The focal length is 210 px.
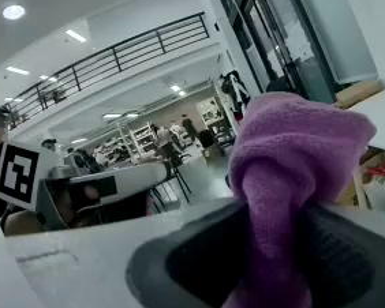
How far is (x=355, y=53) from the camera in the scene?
1242 mm

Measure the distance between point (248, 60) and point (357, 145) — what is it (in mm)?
4462

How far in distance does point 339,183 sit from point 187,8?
5888mm

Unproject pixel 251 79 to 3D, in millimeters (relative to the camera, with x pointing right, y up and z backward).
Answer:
(1193, 1549, -4026)

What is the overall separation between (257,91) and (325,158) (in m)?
4.358

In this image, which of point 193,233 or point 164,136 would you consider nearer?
point 193,233

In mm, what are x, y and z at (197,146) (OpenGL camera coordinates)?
(113, 184, -5377)

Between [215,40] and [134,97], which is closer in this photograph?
[215,40]

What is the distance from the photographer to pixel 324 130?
0.284 feet

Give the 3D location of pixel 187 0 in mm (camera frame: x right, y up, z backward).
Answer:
(-398, 3920, -4612)

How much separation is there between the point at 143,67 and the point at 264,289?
5.451m

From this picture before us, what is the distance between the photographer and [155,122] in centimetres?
589.4

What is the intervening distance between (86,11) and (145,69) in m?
2.422

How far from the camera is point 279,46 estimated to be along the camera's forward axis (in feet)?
7.735

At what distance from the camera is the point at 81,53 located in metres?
5.122

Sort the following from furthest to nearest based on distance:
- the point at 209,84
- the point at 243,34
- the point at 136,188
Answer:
the point at 209,84 → the point at 243,34 → the point at 136,188

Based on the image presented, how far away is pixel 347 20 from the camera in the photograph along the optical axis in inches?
44.03

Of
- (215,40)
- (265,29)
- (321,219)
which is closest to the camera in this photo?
(321,219)

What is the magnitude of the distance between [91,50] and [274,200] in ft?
20.506

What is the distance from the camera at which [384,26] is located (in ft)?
2.057

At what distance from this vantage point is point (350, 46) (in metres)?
1.265

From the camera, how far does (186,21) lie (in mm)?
4694

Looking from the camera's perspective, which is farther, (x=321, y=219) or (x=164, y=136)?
(x=164, y=136)
